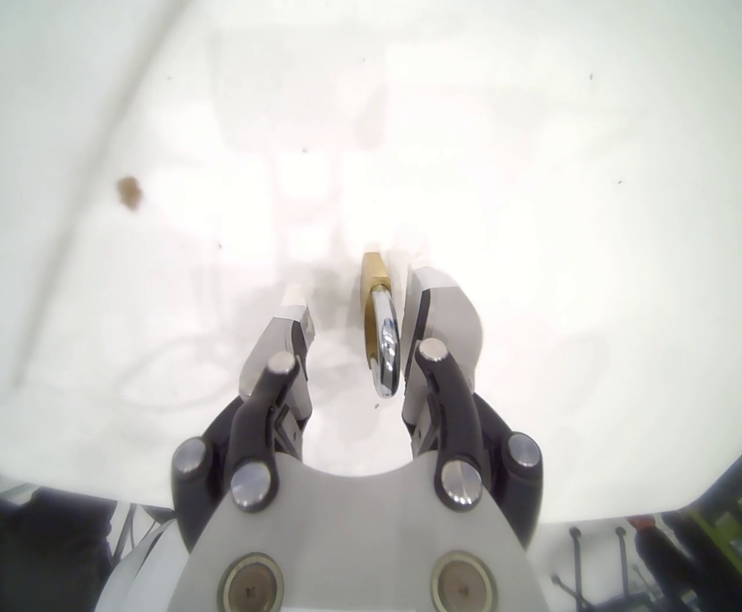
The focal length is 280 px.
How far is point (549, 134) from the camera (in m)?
0.125
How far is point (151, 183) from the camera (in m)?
0.120
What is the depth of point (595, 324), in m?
0.168
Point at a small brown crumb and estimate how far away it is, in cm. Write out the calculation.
Location: (130, 192)
Endpoints: (125, 176), (136, 209)
Size in pixels = √((136 − 125)² + (209 − 176)²) = 35 px
Physical size ≈ 1.5 cm
Distance = focal length × physical size ÷ size in pixels = 280 × 1.5 ÷ 35 = 12.0 cm
